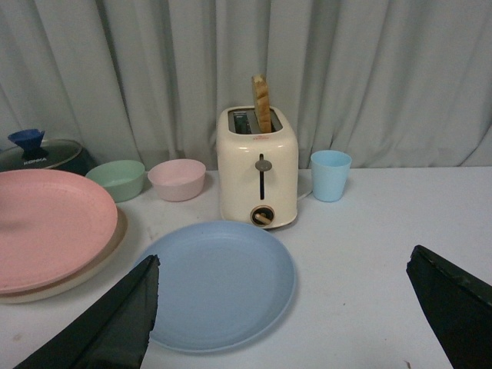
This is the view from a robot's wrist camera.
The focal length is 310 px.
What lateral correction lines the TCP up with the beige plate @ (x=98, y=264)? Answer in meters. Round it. 0.21 meters left
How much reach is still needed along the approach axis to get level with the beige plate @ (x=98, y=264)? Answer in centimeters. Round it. Around 23 centimeters
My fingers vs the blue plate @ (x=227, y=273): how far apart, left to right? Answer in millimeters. 36 millimeters left
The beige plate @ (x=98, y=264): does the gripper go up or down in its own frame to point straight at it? Down
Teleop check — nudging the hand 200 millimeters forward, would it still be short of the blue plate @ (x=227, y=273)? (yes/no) Yes
